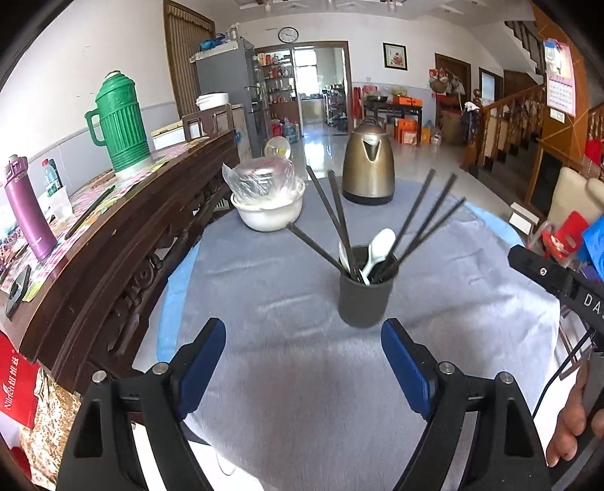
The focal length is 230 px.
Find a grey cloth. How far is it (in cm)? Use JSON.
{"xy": [305, 405], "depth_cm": 24.7}
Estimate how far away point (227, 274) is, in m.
0.443
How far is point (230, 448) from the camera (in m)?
0.204
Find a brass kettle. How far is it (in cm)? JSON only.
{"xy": [368, 174], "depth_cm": 54.4}
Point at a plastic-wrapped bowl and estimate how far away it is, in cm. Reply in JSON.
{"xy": [259, 219], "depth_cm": 49.9}
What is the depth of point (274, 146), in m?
2.395
